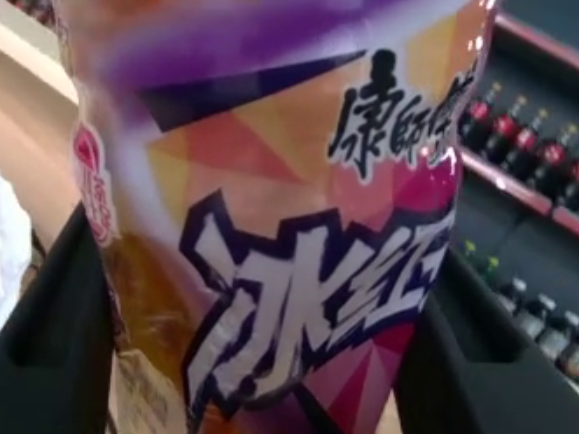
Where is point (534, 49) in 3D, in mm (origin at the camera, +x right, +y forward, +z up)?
(859, 2201, 597)

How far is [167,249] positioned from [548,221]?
1.98 meters

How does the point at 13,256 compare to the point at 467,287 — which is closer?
the point at 467,287

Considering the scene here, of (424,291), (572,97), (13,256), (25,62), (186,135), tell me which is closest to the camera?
(186,135)

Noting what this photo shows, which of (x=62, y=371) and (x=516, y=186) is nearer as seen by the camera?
(x=62, y=371)

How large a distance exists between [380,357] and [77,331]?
0.04 meters

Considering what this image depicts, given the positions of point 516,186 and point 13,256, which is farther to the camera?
point 516,186

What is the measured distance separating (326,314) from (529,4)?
2578 millimetres

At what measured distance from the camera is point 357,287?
76 mm

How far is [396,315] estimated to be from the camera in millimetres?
83

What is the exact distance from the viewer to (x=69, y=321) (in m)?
0.08

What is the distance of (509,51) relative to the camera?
225.7 cm

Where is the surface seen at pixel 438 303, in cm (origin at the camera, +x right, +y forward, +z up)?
(2.3, 9.5, -1.4)

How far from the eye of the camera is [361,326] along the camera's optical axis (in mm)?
80

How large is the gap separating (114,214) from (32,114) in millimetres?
559

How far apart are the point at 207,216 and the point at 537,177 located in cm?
198.8

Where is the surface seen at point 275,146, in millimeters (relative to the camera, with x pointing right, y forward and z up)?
(-2, 63, 8)

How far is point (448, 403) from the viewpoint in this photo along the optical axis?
0.08 m

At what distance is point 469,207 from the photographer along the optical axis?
1.98 m

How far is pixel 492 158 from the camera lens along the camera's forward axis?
2.00m

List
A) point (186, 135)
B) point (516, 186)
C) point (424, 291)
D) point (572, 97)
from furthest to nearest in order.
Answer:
point (572, 97), point (516, 186), point (424, 291), point (186, 135)

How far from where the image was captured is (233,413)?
0.268 ft

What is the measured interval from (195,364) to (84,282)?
2.5 centimetres
